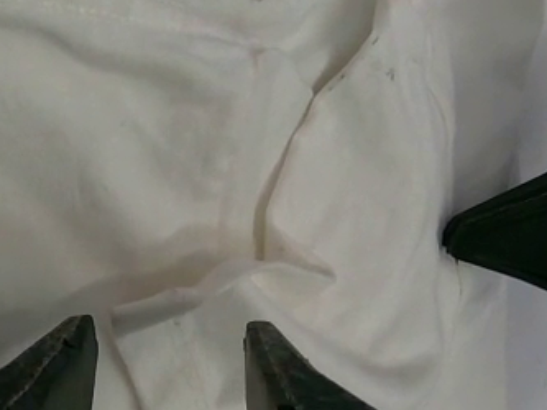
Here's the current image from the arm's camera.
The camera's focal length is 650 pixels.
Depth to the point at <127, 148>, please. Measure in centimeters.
The depth is 15.7 centimeters.
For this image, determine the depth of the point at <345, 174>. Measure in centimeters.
21.5 centimeters or so.
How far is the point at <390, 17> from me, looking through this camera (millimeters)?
I'd say 220 millimeters.
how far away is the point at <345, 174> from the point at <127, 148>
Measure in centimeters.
It's about 8.2 centimeters.
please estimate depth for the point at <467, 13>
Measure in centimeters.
I'd say 25.6 centimeters.
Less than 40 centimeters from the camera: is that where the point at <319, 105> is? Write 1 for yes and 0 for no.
1
